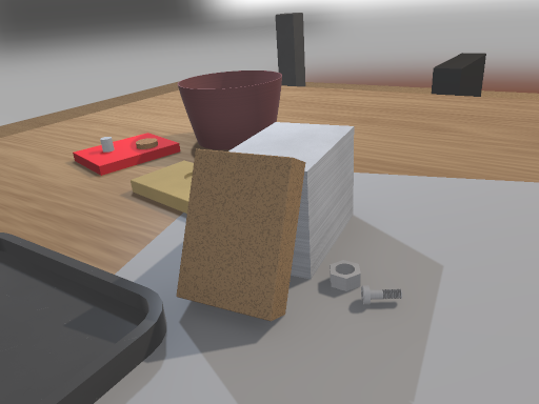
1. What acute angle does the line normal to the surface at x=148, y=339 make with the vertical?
Roughly 90°
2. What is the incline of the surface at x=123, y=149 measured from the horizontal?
Roughly 0°
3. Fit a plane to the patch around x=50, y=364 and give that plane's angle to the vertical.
Roughly 90°
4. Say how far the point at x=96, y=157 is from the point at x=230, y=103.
Roughly 177 mm
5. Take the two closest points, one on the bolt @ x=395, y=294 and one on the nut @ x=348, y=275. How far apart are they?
Roughly 9 mm
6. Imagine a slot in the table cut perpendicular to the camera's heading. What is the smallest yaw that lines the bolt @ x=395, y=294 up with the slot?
Roughly 2°
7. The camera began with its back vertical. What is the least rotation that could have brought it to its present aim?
Roughly 25°
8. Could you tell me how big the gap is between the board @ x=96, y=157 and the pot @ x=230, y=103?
Roughly 27 mm
